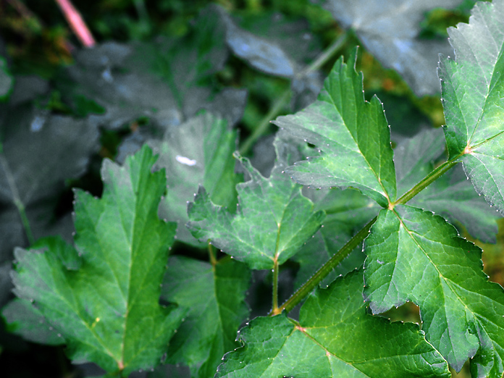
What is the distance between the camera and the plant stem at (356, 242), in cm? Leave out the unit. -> 30.7
